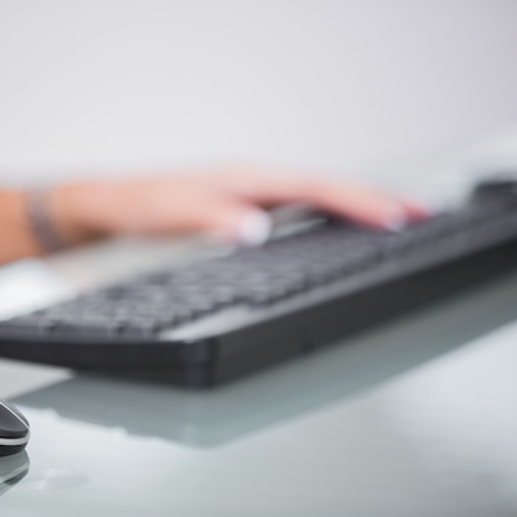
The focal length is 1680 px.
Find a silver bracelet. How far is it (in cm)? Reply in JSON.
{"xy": [42, 220], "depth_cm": 100.2}
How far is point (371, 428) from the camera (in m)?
0.541
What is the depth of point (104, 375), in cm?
61.1
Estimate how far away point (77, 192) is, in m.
0.992
